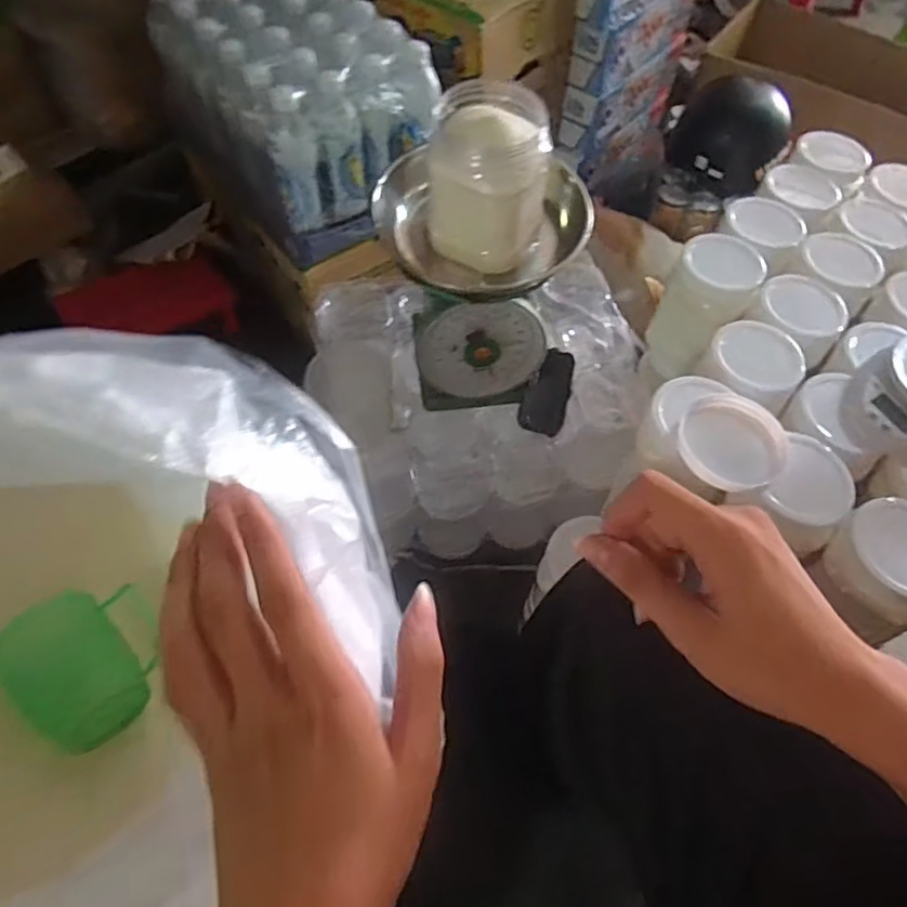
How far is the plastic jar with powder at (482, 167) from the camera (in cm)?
57.6
